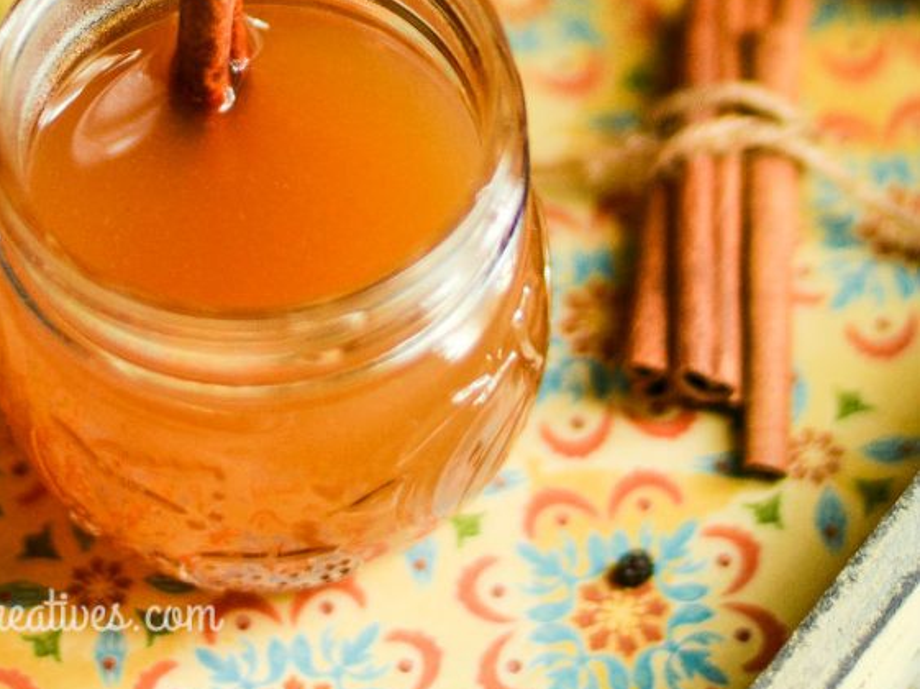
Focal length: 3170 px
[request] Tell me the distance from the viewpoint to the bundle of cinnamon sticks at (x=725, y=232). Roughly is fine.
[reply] 483 millimetres
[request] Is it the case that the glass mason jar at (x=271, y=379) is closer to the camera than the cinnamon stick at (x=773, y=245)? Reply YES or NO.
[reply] YES
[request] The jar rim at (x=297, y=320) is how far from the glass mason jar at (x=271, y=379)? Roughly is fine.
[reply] 10 millimetres
